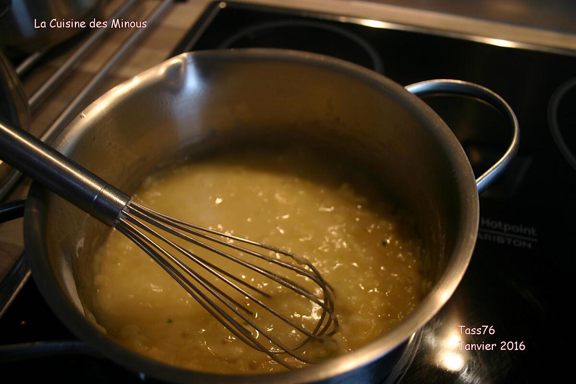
[request] How far away does the pot handle at (481, 96) sit from the point where this was shot in mm?
[reply] 343mm
